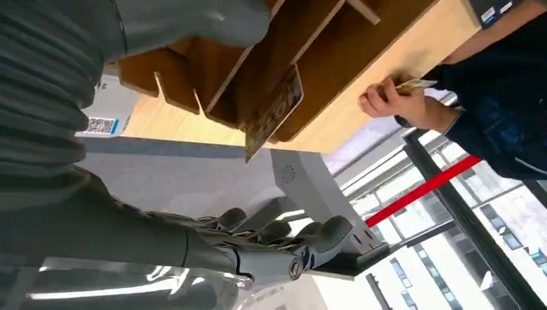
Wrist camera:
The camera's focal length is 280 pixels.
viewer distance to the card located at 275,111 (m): 0.16
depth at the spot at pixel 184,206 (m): 2.83
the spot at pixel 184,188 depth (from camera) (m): 2.49
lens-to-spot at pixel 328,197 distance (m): 1.35
